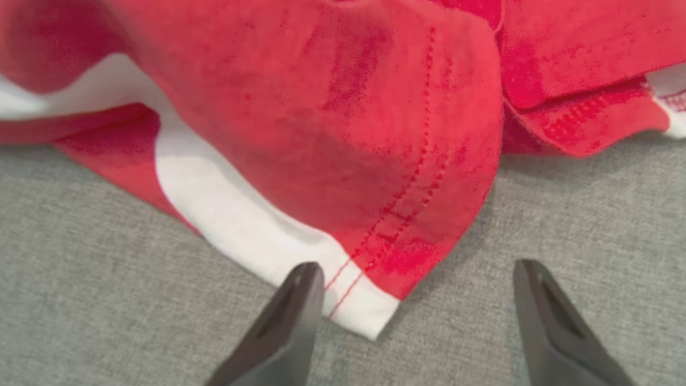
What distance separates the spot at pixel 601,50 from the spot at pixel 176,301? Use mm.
137
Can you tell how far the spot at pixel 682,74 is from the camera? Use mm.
124
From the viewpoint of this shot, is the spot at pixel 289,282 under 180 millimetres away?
yes
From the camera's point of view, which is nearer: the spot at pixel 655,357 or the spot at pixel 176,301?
spot at pixel 655,357
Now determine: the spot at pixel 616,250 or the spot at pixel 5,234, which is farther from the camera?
spot at pixel 5,234
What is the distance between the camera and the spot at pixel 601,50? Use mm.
128
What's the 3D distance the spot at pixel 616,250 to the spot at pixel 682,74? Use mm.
53
